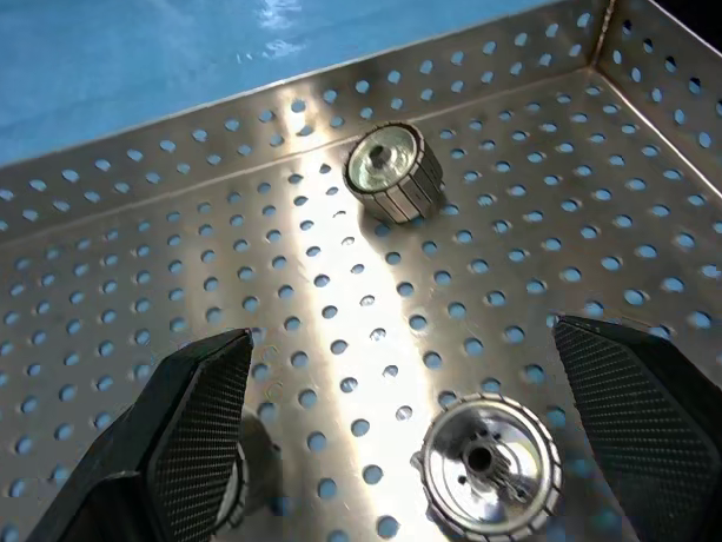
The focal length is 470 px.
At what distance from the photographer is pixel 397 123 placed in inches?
7.47

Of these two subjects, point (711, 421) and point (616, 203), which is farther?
point (616, 203)

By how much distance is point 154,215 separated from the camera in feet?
0.711

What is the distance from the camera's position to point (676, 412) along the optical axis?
0.066 m

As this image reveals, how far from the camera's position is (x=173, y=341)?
0.181 m

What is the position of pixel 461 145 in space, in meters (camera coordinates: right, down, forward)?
(0.046, -0.057, 0.212)

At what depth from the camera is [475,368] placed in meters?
0.158

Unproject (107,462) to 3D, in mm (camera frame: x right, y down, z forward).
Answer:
(-34, 25, 61)

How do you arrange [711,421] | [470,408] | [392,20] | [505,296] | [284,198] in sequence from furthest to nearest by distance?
[392,20]
[284,198]
[505,296]
[470,408]
[711,421]

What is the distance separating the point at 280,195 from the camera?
0.689ft

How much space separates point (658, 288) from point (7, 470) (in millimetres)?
244

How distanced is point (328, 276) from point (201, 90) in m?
0.146

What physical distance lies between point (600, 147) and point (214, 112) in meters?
0.167

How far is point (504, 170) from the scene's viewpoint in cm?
20.2

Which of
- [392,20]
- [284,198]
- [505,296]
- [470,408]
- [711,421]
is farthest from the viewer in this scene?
[392,20]

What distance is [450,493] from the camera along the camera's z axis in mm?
123

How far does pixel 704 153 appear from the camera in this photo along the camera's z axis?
18.3 cm

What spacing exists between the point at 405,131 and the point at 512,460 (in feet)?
0.414

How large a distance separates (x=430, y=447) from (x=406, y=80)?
0.157 meters

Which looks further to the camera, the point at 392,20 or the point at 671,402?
the point at 392,20

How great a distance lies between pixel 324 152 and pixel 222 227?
2.35 inches

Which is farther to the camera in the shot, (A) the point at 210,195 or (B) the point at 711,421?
(A) the point at 210,195

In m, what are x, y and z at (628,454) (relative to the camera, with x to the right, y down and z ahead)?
(0.045, 0.031, 0.078)
